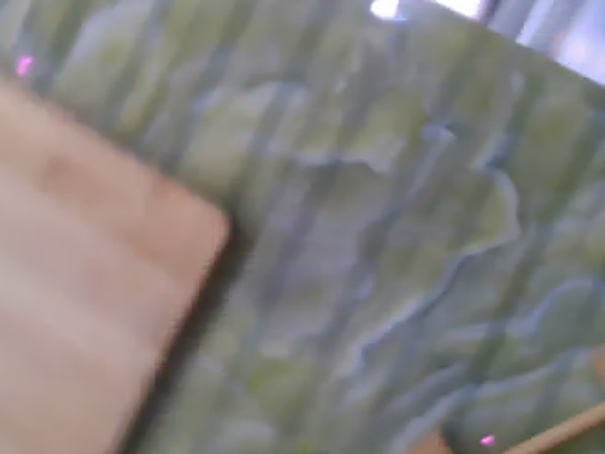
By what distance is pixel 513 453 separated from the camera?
17.21 inches

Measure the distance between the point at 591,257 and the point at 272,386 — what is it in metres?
0.186

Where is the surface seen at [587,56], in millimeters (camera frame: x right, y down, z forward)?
(153, -91, 445)

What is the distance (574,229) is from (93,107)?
268mm

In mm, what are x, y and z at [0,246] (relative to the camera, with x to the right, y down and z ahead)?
(-157, 10, 440)

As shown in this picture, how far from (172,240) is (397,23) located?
16.7 centimetres

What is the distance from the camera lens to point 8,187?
1.443 ft

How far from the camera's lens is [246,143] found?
1.481ft

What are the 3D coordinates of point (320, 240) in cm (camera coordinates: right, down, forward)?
(1.0, 0.8, 45.1)

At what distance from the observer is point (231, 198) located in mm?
452

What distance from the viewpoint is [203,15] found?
17.78 inches

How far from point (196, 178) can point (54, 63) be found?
0.320 ft

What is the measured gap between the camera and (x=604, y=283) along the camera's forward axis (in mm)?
445

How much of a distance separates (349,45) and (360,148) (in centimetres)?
5.6

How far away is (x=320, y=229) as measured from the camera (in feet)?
1.478

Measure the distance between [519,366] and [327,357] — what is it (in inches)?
4.09

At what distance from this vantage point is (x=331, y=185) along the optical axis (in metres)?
0.450

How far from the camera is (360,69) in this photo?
449 millimetres
